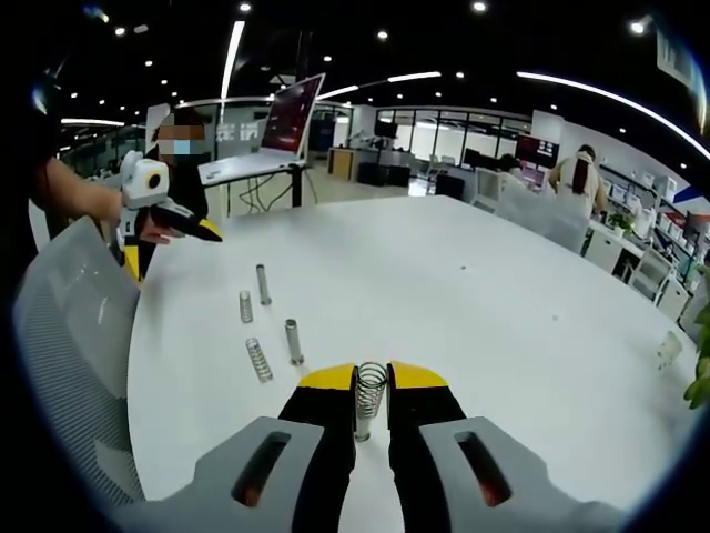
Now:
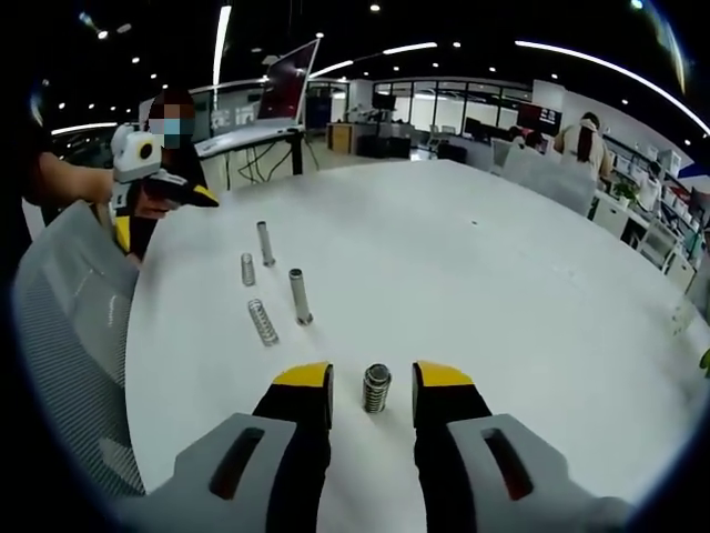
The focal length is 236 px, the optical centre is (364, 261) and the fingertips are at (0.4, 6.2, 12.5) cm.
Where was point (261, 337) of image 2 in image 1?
[257, 373]
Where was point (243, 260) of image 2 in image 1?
[241, 297]
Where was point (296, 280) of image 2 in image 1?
[291, 329]
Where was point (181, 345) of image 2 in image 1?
[182, 373]
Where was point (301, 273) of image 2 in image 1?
[295, 323]
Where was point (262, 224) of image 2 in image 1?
[260, 267]
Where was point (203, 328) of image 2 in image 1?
[203, 359]
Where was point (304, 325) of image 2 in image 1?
[296, 365]
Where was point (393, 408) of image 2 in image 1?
[374, 439]
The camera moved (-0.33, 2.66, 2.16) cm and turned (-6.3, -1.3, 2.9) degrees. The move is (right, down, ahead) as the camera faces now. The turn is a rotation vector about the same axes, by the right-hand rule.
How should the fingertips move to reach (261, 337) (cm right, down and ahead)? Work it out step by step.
In image 1: (257, 373)
Lens distortion: too large to triangulate
Depth ≈ 19.7 cm
Right of the camera ≈ -9.6 cm
Down from the camera ≈ 7.1 cm
From the fingertips = (right, down, depth) − fingertips = (-9.6, 7.1, 19.7) − (0.4, 6.2, 12.5) = (-10.0, 0.9, 7.2) cm
Is that point where the fingertips would close? no
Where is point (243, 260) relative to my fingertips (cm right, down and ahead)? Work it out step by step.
In image 1: (241, 297)
Lens distortion: too large to triangulate
Depth ≈ 28.4 cm
Right of the camera ≈ -16.1 cm
Down from the camera ≈ -0.1 cm
From the fingertips = (right, down, depth) − fingertips = (-16.1, -0.1, 28.4) − (0.4, 6.2, 12.5) = (-16.5, -6.3, 15.9) cm
Is that point where the fingertips would close? no
